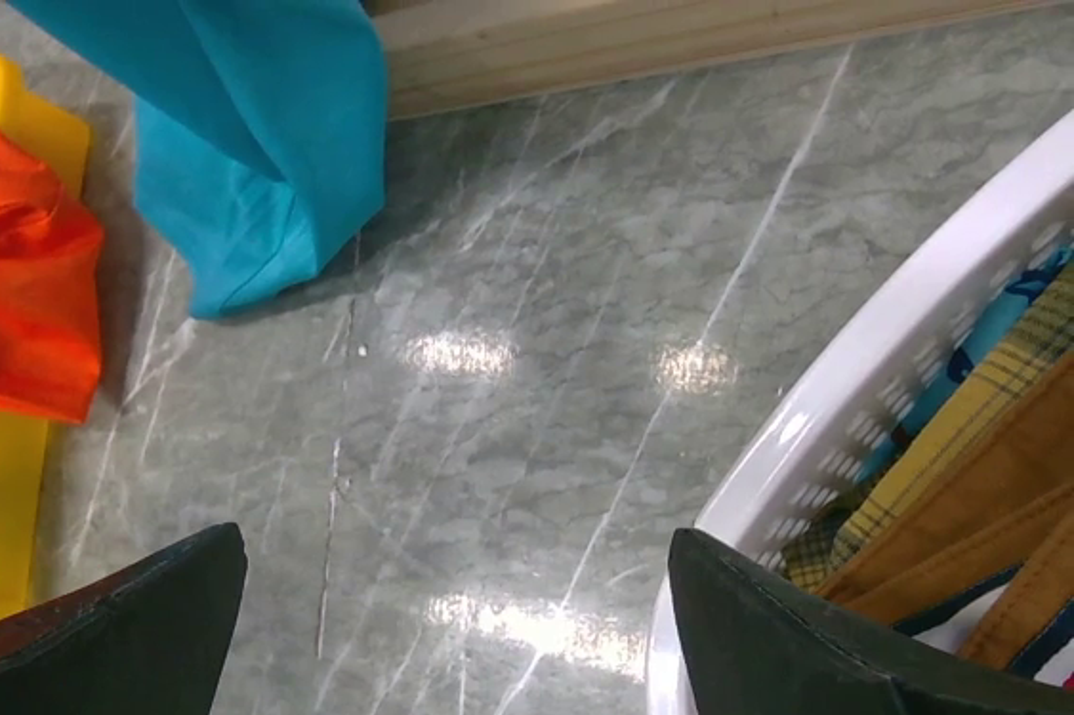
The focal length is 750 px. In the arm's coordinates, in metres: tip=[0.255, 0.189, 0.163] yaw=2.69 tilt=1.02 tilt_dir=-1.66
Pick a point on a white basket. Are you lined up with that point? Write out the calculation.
White basket: at (846, 439)
Spot straight below the gripper: (672, 521)
Offset right in the picture ≈ 0.064 m
Offset up in the picture ≈ 0.026 m
Picture right, in the arm's axes = (cos(yaw), sin(yaw)) = (cos(2.69), sin(2.69)) = (-0.900, 0.436)
Picture up, in the arm's axes = (-sin(yaw), cos(yaw)) = (-0.436, -0.900)
Move = offset right × picture right + offset up × picture up = 0.064 × (-0.900, 0.436) + 0.026 × (-0.436, -0.900) = (-0.069, 0.005) m
Target = tip + move = (0.255, 0.189) + (-0.069, 0.005) = (0.186, 0.194) m
Length of the move = √((-0.069)² + 0.005²) = 0.069 m
Lined up (within 0.02 m)? 0.069 ≥ 0.02, so no
